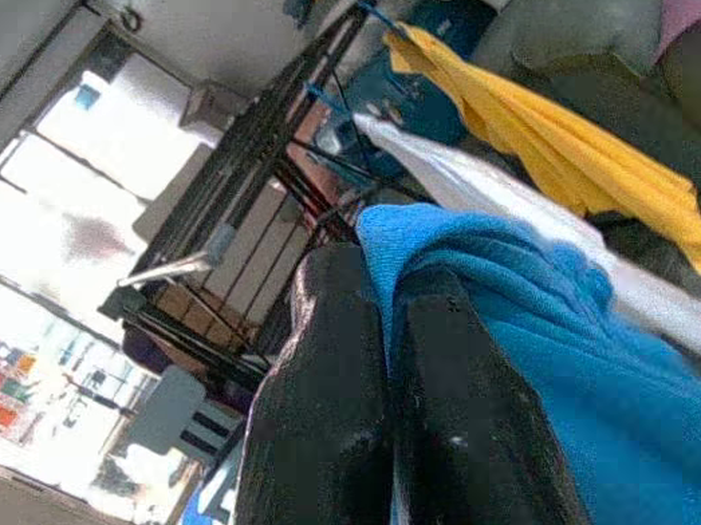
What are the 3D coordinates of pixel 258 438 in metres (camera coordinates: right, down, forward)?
(-0.010, 0.020, 0.061)

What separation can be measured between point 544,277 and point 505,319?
1.7cm

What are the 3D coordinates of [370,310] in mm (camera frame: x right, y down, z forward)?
(3, 6, 72)

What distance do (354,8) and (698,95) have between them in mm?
539

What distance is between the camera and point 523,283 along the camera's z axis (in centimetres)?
10.4

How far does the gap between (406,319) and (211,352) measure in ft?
4.199

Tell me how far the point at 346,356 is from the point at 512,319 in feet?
0.158

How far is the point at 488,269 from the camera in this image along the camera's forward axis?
100 mm

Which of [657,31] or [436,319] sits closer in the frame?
[436,319]

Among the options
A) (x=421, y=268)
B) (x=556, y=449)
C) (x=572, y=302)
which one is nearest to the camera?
(x=556, y=449)

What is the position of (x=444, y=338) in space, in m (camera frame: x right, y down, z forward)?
(0.012, 0.009, 0.069)

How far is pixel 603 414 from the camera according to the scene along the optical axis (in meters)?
0.094

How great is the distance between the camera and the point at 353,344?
67 millimetres

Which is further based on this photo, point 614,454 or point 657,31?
point 657,31

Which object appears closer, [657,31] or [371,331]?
[371,331]

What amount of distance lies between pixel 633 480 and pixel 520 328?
0.029 metres

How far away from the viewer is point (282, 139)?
0.662 meters

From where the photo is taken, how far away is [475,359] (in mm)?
67

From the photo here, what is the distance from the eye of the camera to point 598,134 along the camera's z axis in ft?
2.477

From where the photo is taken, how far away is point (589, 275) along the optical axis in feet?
0.454

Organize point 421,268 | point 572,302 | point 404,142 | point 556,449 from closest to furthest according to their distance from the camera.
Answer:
point 556,449 < point 421,268 < point 572,302 < point 404,142

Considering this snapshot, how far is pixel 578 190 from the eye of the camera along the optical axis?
2.600ft
